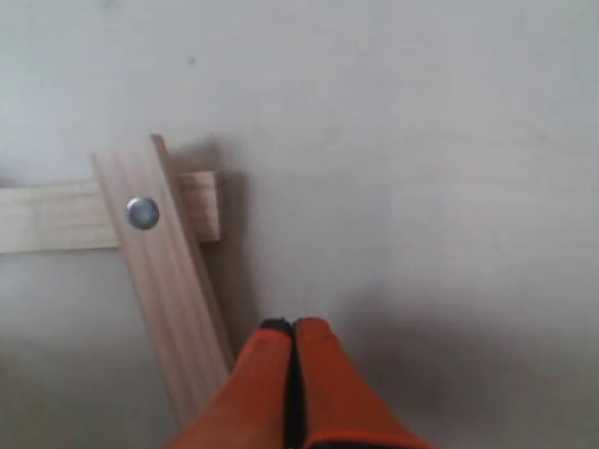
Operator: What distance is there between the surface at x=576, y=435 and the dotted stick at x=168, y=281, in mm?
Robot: I'd say 104 mm.
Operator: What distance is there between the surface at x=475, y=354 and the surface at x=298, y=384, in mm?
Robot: I'd say 54 mm.
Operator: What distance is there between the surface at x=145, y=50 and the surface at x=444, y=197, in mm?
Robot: I'd say 89 mm.
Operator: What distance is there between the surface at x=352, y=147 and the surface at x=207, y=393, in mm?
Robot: I'd say 70 mm.
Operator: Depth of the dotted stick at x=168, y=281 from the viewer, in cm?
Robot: 13.1 cm, roughly.
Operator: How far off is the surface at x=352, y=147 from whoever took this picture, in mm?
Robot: Close to 137 mm.
